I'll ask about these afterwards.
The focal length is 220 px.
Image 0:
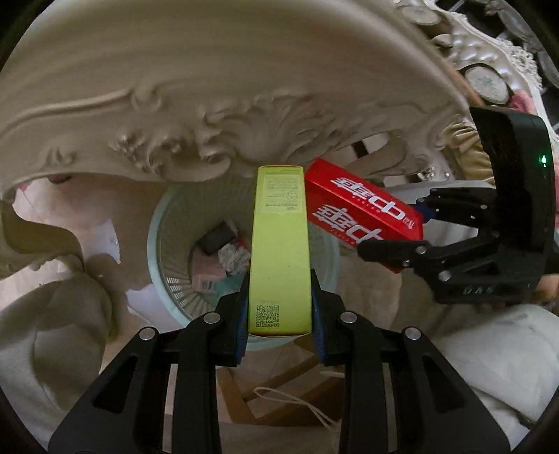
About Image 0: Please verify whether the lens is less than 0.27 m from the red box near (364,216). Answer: Yes
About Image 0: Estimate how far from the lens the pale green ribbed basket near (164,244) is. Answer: ~0.233 m
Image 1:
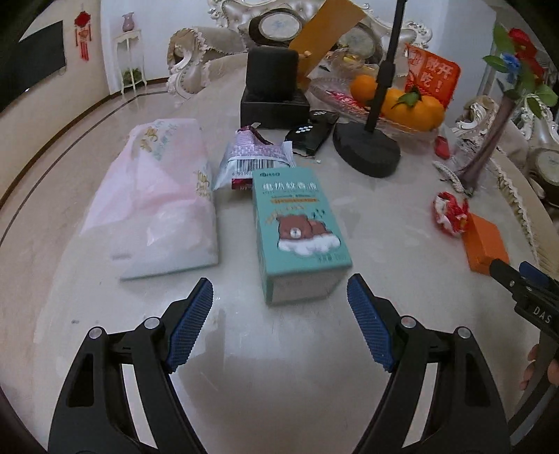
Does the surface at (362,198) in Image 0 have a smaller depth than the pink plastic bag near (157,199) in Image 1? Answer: No
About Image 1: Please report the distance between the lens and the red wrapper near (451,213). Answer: ~0.184 m
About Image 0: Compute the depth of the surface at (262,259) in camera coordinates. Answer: ~0.099 m
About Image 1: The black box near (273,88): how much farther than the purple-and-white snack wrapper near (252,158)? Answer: ~0.080 m
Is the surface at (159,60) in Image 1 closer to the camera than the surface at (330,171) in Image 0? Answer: No
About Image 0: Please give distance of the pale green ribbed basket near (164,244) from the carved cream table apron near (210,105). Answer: ~0.177 m
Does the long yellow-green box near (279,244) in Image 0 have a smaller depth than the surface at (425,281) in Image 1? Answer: Yes
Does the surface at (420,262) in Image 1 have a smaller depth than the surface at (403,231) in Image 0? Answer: No
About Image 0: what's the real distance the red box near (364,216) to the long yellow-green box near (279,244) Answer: ~0.070 m
